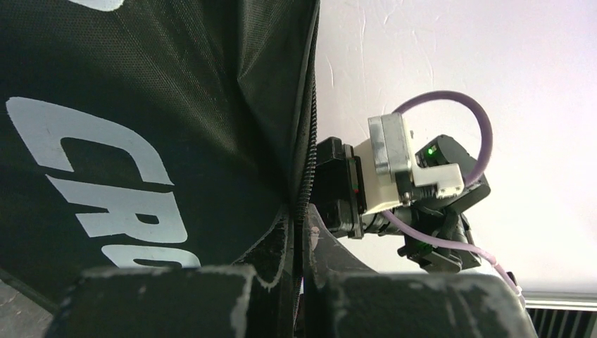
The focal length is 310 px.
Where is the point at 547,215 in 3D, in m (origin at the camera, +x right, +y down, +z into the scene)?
(0.591, 0.109, 0.730)

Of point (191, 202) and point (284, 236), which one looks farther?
point (191, 202)

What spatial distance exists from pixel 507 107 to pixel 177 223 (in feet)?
2.305

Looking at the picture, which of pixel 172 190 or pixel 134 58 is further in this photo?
pixel 172 190

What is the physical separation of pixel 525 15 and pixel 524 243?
1.789 ft

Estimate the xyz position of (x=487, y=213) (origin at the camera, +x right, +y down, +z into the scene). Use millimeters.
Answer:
(462, 110, 759)

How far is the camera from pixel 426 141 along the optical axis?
27.87 inches

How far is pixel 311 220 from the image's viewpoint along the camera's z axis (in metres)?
0.113

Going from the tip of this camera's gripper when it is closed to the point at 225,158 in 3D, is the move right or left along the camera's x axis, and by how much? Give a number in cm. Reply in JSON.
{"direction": "left", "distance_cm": 4.2}

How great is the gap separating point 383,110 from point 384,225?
0.451 m

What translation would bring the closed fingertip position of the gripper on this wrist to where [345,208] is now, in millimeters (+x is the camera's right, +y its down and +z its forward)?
(35, 12, 91)

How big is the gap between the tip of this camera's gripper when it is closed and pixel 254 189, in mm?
38

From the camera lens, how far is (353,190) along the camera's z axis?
249mm

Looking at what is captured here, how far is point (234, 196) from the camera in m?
0.182

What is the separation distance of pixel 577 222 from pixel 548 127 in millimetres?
265

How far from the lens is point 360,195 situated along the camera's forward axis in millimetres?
249

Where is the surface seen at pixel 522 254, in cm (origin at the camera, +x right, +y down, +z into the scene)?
(57.4, 22.2, 79.0)

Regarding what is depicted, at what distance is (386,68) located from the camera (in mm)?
656

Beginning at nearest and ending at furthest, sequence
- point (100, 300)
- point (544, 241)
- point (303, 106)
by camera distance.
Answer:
1. point (100, 300)
2. point (303, 106)
3. point (544, 241)

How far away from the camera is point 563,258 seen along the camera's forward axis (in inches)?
30.40

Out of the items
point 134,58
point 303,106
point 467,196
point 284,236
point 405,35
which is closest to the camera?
point 284,236

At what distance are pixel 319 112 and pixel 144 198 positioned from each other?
0.567 meters

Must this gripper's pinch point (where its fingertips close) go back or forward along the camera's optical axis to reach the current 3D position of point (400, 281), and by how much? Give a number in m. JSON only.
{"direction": "back", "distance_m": 0.116}

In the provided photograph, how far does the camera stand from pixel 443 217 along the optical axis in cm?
30.3

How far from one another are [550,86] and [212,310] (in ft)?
2.605

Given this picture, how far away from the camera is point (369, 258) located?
888 millimetres

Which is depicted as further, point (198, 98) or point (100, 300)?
point (198, 98)
